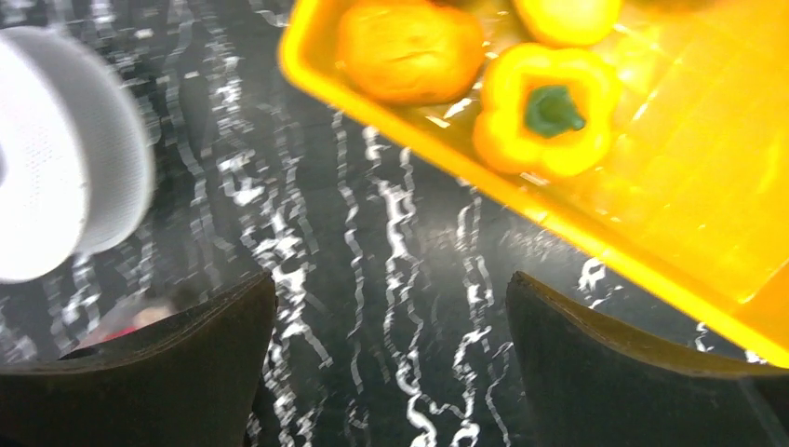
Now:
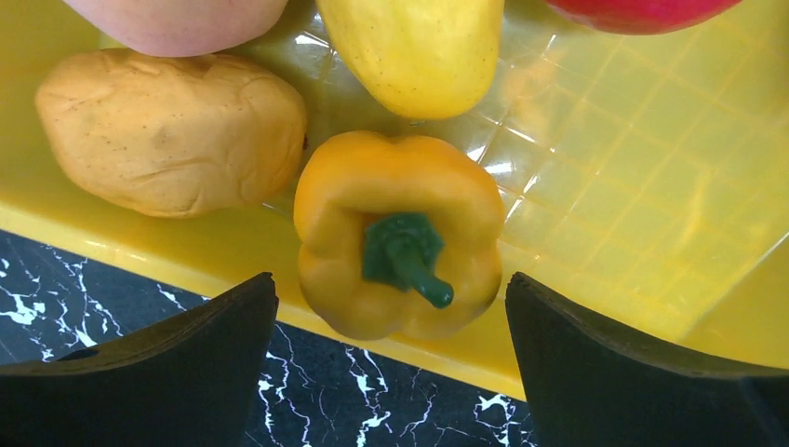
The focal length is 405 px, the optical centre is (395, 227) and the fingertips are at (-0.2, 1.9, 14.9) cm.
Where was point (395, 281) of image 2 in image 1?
[546, 124]
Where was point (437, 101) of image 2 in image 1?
[577, 31]
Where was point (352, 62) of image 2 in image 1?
[524, 7]
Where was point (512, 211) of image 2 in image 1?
[616, 143]
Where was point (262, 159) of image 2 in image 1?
[461, 62]
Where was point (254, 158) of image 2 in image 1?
[458, 60]
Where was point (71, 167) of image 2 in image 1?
[353, 54]
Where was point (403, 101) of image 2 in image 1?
[555, 29]
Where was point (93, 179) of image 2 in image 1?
[365, 62]
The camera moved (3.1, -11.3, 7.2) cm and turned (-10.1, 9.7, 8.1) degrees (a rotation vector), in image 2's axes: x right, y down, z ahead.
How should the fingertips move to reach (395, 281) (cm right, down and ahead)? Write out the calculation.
Same point in image 1: (546, 124)
Lens distortion: small
With the camera's turn undone = (546, 124) rotated by (10.1, -9.7, -8.1) degrees = (458, 34)
Parallax in y = 34 - 281 = -247 px
Pixels from centre = 34 - 227 = -193 px
Depth = (focal length * move down - pixels from centre * move ahead) / parallax = (405 * (-11.3) - (-193) * 7.2) / (-247) = (-4576.5 - (-1389.6)) / (-247) = -3186.9 / (-247) = 12.9 cm
Right of the camera = (x - centre x) * depth / focal length = (395 - 395) * 12.9 / 405 = 0.0 cm
Down from the camera = (y - centre y) * depth / focal length = (281 - 227) * 12.9 / 405 = 1.7 cm
From the fingertips = (right, down, depth) - fingertips = (0.0, 1.7, 12.9) - (-0.2, 1.9, 14.9) = (0.2, -0.2, -2.0) cm
Between the fingers? maybe
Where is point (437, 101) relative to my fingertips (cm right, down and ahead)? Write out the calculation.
Same point in image 1: (577, 31)
Lens distortion: small
With the camera's turn undone = (577, 31) rotated by (10.1, -9.7, -8.1) degrees = (480, -73)
Parallax in y = -73 - 101 = -174 px
Pixels from centre = -73 - 227 = -300 px
Depth = (focal length * move down - pixels from centre * move ahead) / parallax = (405 * (-11.3) - (-300) * 7.2) / (-174) = (-4576.5 - (-2160)) / (-174) = -2416.5 / (-174) = 13.9 cm
Right of the camera = (x - centre x) * depth / focal length = (437 - 395) * 13.9 / 405 = 1.4 cm
Down from the camera = (y - centre y) * depth / focal length = (101 - 227) * 13.9 / 405 = -4.3 cm
From the fingertips = (right, down, depth) - fingertips = (1.4, -4.3, 13.9) - (-0.2, 1.9, 14.9) = (1.6, -6.2, -1.0) cm
Between the fingers? no
